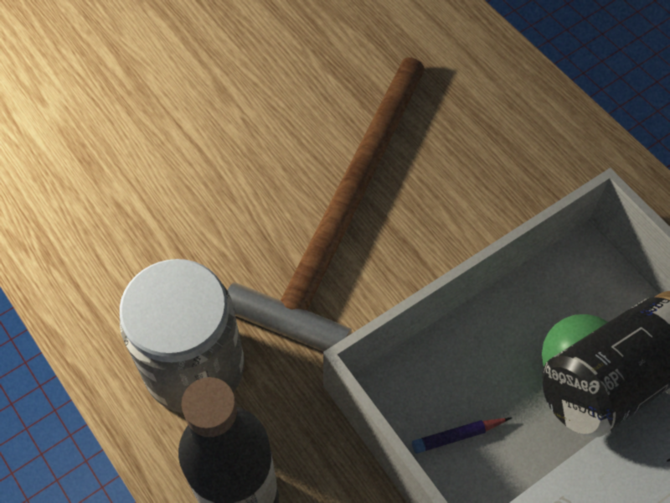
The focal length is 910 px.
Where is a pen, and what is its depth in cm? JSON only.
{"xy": [456, 434], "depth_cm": 73.4}
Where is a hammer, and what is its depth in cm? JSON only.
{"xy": [330, 230], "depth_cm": 81.0}
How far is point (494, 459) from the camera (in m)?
0.735
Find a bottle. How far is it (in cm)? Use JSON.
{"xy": [224, 448], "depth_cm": 54.8}
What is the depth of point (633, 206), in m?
0.772
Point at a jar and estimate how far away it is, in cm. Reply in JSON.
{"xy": [180, 329], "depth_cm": 65.7}
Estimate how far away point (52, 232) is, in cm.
83.6
